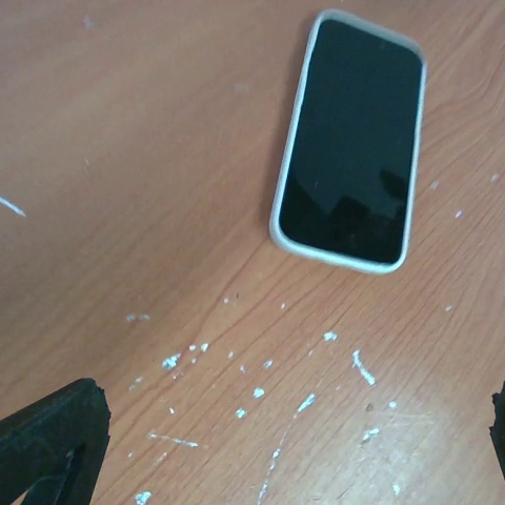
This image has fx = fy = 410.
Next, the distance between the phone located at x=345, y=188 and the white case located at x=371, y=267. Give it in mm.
45 mm
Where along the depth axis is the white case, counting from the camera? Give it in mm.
215 mm
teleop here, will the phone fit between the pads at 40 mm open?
no
